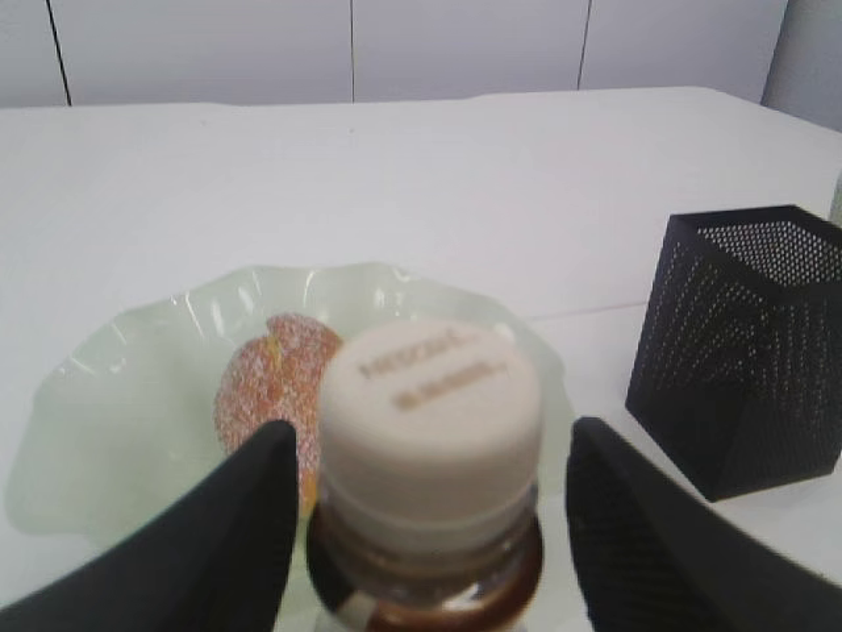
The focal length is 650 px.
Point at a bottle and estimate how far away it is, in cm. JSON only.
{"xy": [425, 540], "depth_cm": 8.6}
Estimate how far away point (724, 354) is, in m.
0.275
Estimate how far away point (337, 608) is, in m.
0.094
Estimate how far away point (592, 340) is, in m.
0.407
